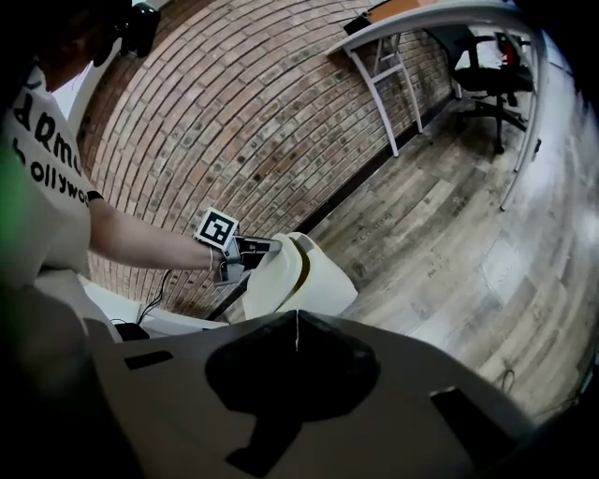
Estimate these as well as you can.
Q1. Check whether the distance from the camera to point (227, 207) exceeds 98 cm. Write 1 for yes and 0 for no.
A1. 0

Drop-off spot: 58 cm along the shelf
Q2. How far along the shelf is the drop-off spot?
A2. 58 cm

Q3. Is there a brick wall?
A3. Yes, there is.

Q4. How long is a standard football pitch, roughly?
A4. About 105 metres

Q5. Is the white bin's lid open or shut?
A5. The lid is partly open.

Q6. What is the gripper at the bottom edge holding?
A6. Nothing

